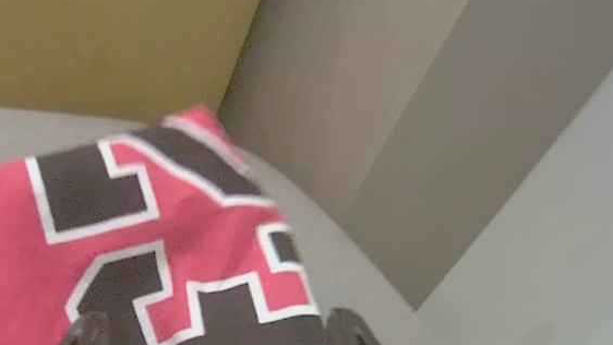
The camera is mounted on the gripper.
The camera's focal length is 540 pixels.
From the viewpoint of this photo, the point at (329,264) is 0.34 meters away.
The distance between the lens and the point at (206,227) is 0.14 meters.
Between the point at (598,263) and the point at (400,135), the one that lies farther from the camera is the point at (598,263).
Out of the point at (610,305) and the point at (61,163), closest to the camera is the point at (61,163).
As far as I can tell, the point at (271,78) is 0.53 meters from the camera.
